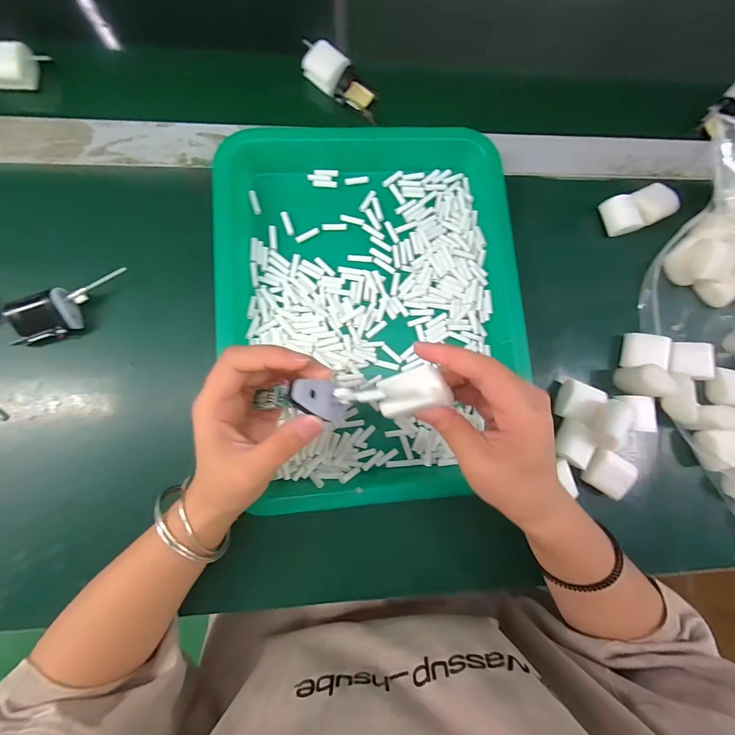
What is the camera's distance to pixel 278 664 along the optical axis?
0.812ft

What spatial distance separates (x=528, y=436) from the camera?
0.580 feet

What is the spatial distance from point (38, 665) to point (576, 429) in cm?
42.5

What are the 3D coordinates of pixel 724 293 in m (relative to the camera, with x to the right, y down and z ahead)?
(0.354, -0.073, 0.334)

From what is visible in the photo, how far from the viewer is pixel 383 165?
333 mm

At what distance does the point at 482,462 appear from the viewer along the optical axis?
19.6cm

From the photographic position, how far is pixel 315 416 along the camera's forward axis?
0.595ft

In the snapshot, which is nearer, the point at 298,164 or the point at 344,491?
the point at 344,491

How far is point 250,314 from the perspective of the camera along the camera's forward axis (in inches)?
11.69

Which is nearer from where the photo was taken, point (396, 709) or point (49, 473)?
point (396, 709)

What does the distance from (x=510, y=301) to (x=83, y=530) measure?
41.3cm

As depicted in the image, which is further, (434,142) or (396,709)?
(434,142)

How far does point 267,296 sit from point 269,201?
0.310 ft

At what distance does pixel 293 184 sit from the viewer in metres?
0.32

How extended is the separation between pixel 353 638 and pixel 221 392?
0.22 m

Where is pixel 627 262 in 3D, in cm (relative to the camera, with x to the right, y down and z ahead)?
(26.6, -10.7, 34.4)

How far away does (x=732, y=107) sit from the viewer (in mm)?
380

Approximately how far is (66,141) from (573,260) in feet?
1.70

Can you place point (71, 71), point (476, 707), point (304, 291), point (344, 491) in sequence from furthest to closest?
point (71, 71) → point (304, 291) → point (344, 491) → point (476, 707)

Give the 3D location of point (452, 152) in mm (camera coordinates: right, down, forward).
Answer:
(83, -208, 326)

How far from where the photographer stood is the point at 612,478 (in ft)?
0.99

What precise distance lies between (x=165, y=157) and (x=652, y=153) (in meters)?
0.51

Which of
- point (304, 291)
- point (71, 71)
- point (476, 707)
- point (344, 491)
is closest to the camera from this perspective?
point (476, 707)
